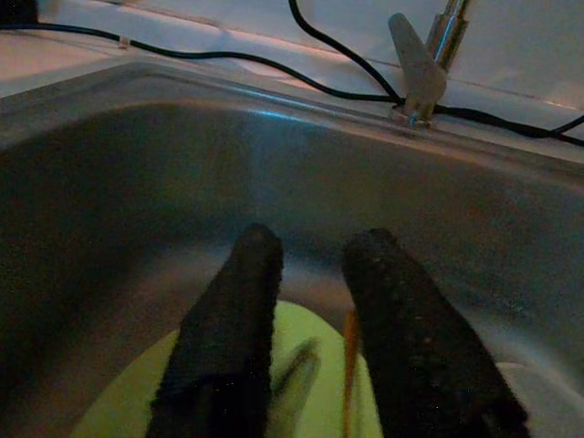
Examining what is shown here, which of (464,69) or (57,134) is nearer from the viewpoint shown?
(57,134)

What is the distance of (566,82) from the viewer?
0.348m

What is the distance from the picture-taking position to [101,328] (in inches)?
10.52

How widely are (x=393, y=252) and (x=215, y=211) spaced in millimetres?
262

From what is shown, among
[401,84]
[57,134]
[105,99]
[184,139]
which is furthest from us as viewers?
[401,84]

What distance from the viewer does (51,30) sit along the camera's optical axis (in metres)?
0.363

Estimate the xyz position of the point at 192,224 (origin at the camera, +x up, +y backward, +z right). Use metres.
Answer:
(-0.009, -0.328, -0.090)

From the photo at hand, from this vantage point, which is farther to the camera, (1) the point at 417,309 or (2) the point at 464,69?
(2) the point at 464,69

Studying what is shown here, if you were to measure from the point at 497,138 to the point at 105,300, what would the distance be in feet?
1.226

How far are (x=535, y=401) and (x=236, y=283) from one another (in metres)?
0.307

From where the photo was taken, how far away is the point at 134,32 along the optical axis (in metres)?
0.373

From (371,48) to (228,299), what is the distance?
347 mm

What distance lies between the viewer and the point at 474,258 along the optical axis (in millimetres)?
332

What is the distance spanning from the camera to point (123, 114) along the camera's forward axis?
0.837 feet

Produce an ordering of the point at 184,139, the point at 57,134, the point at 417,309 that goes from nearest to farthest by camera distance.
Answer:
the point at 417,309 → the point at 57,134 → the point at 184,139

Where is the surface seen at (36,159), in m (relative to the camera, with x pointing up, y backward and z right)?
(0.031, -0.198, -0.141)

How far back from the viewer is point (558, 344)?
0.316 metres

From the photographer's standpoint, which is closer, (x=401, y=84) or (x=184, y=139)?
(x=184, y=139)

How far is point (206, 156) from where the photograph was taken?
1.002 ft

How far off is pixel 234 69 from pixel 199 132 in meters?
0.108

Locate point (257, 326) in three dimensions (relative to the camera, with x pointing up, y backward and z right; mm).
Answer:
(-20, -64, -6)

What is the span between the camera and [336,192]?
324 mm

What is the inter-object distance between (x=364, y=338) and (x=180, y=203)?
262mm
